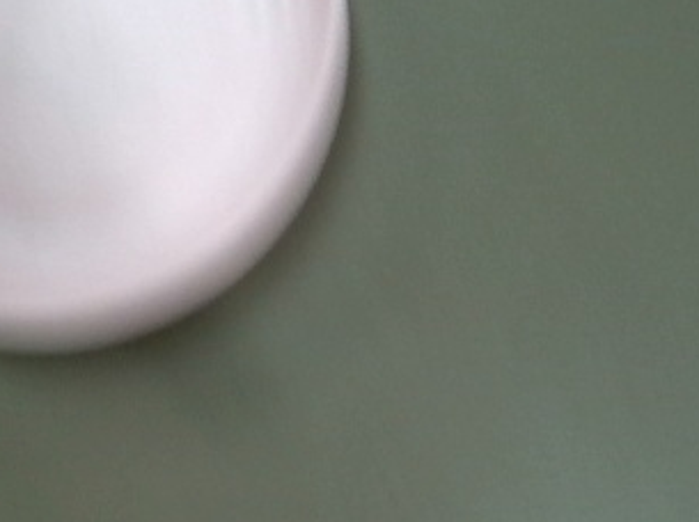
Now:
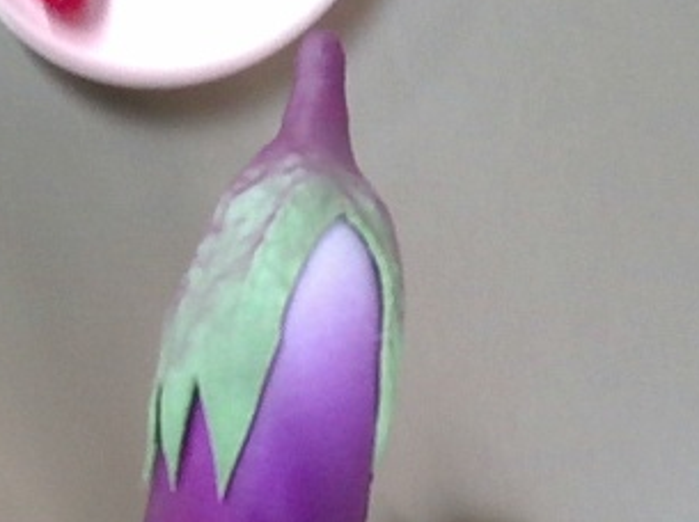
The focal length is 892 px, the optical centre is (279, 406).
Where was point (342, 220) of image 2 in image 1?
moved
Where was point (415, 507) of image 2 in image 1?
out of view
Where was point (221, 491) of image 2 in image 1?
out of view
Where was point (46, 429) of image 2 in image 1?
out of view
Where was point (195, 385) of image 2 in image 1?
out of view
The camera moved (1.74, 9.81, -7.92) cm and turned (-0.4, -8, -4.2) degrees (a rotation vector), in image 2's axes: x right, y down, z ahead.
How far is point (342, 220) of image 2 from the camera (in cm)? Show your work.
Match in image 1: it moved, so can't triangulate
Depth ≈ 12.0 cm
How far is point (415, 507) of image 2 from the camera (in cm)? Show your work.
Match in image 1: out of view, so can't triangulate
Depth ≈ 38.5 cm
